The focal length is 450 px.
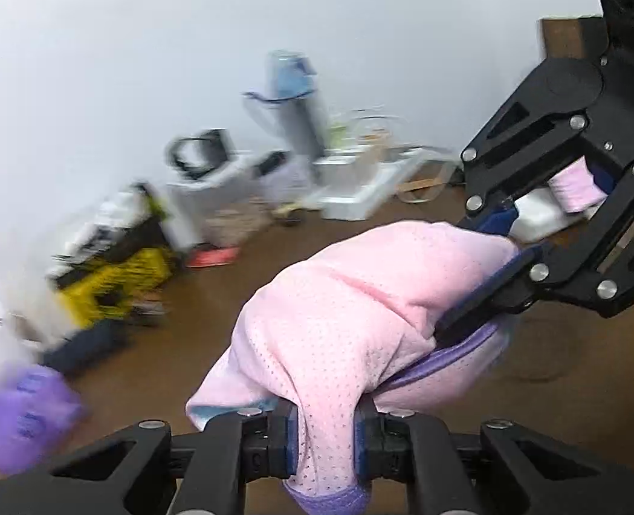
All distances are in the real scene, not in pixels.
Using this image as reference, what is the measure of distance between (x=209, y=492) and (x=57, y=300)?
671 millimetres

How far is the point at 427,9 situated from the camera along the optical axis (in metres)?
0.944

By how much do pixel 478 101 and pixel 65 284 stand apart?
42.10 inches

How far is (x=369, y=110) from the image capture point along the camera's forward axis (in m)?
0.914

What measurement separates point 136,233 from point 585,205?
589mm

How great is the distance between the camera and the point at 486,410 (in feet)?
1.048

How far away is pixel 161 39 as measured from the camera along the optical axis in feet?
2.079

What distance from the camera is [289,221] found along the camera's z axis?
2.337 feet

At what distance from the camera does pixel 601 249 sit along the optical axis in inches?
5.73

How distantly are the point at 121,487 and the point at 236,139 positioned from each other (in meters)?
0.749

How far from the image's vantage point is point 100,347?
55.3 cm

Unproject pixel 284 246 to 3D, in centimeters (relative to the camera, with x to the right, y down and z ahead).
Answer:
(-4.7, -1.6, 65.5)

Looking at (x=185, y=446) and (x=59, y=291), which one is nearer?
(x=185, y=446)

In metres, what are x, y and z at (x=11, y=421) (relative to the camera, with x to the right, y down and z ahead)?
(-0.332, 0.169, 0.385)

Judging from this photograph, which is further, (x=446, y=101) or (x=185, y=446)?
(x=446, y=101)

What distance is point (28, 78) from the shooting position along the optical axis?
52.7 cm

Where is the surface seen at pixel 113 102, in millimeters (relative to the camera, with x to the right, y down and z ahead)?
(-310, -241, 620)

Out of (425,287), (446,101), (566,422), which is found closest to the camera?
(425,287)

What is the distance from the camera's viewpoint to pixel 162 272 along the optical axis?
0.662 metres

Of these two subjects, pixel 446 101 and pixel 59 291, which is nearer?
pixel 59 291

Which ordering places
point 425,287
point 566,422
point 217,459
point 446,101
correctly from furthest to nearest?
1. point 446,101
2. point 566,422
3. point 425,287
4. point 217,459

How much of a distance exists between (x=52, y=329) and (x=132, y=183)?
0.263m

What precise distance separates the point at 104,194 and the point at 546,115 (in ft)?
2.094
